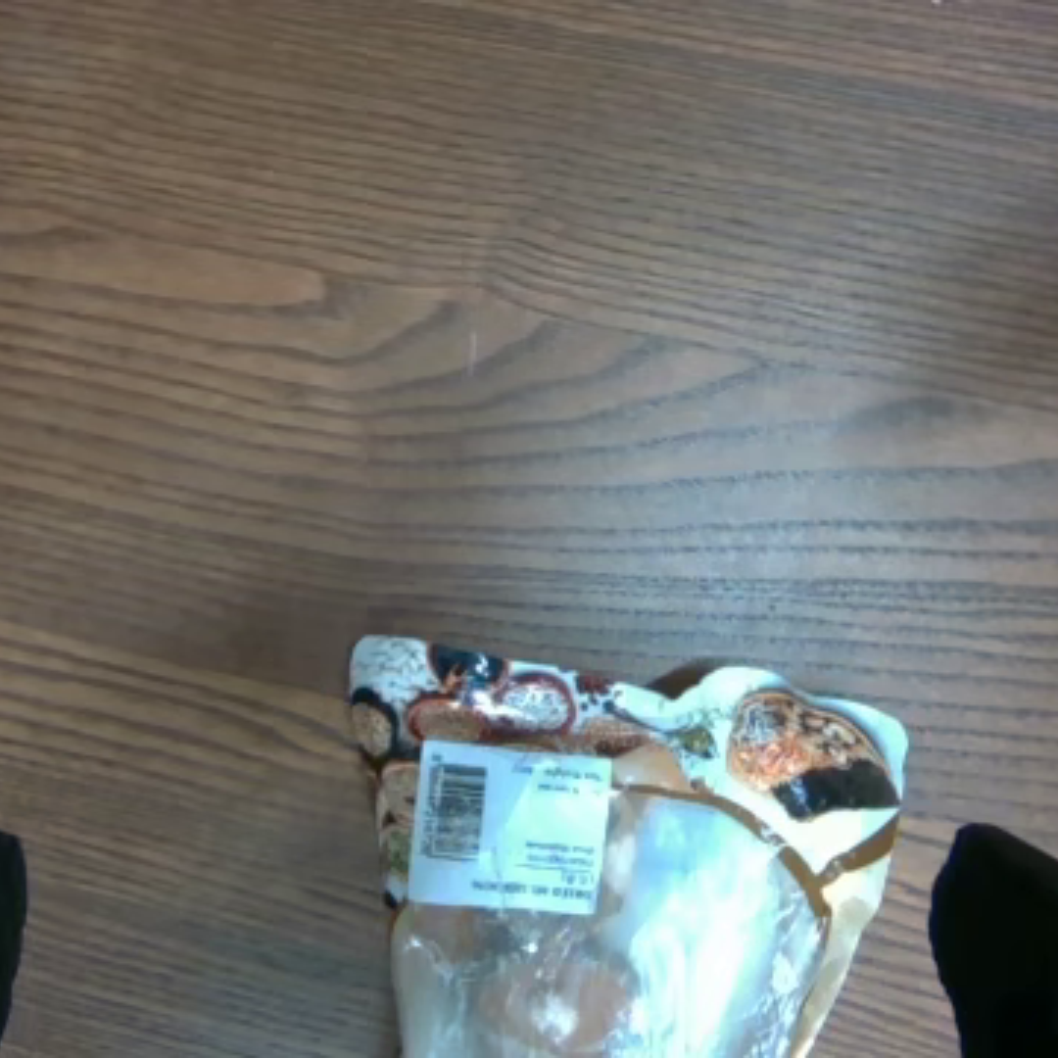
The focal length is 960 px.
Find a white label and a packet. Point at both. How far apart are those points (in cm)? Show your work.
White label: pixel (509, 806), depth ≈ 24.2 cm
Packet: pixel (633, 836), depth ≈ 24.6 cm
Gap in the image plane ≈ 3.3 cm
Depth gap = 24.6 - 24.2 = 0.4 cm
Straight-line distance = sqrt(gap in the image plane^2 + depth gap^2) = sqrt(3.3^2 + 0.4^2) = 3.3 cm
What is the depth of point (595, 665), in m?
0.276
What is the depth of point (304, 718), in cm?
27.9
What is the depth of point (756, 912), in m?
0.251
